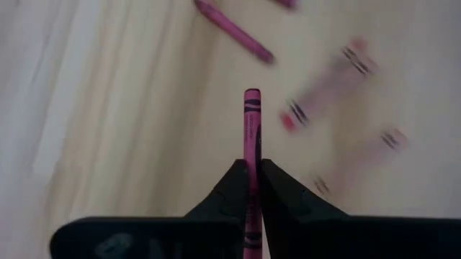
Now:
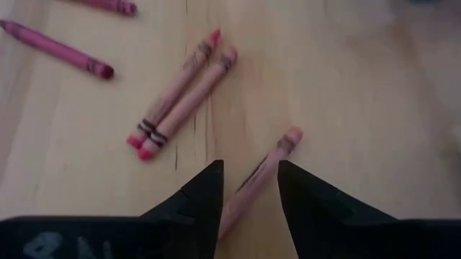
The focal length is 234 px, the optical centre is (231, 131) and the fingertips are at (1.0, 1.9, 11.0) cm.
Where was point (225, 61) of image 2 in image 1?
[362, 66]
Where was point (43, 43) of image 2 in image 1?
[225, 24]
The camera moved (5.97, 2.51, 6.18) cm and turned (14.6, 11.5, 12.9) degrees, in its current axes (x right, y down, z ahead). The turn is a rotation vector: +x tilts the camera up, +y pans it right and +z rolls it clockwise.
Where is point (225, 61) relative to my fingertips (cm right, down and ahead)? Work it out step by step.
Same point in image 1: (362, 66)
Lens distortion: small
With the camera's turn undone = (362, 66) rotated by (-14.6, -11.5, -12.9) degrees = (293, 110)
Parallax in x = 293 − 225 = 68 px
Pixels from centre = 293 − 231 = 62 px
Depth = (focal length × move right − pixels from centre × move ahead) ÷ parallax = (234 × 5.97 − 62 × 6.18) ÷ 68 = (1396.98 − 383.16) ÷ 68 = 1013.82 ÷ 68 = 14.9 cm
Right of the camera = (x − centre x) × depth ÷ focal length = (225 − 231) × 14.9 ÷ 234 = -0.4 cm
Down from the camera = (y − centre y) × depth ÷ focal length = (61 − 131) × 14.9 ÷ 234 = -4.5 cm
Offset = (right, down, depth) − fingertips = (-0.4, -4.5, 14.9) − (1.0, 1.9, 11.0) = (-1.4, -6.4, 3.9) cm
Between the fingers? no
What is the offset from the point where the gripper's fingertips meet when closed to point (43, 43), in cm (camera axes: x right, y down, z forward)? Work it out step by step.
Same point in image 1: (225, 24)
Lens distortion: small
With the camera's turn undone = (225, 24) rotated by (-14.6, -11.5, -12.9) degrees = (163, 96)
Parallax in x = 163 − 43 = 120 px
Pixels from centre = 163 − 231 = -68 px
Depth = (focal length × move right − pixels from centre × move ahead) ÷ parallax = (234 × 5.97 − (-68) × 6.18) ÷ 120 = (1396.98 − (-420.24)) ÷ 120 = 1817.22 ÷ 120 = 15.1 cm
Right of the camera ≈ -12.3 cm
Down from the camera ≈ -5.8 cm
Offset = (right, down, depth) − fingertips = (-12.3, -5.8, 15.1) − (1.0, 1.9, 11.0) = (-13.3, -7.7, 4.1) cm
Between the fingers? no
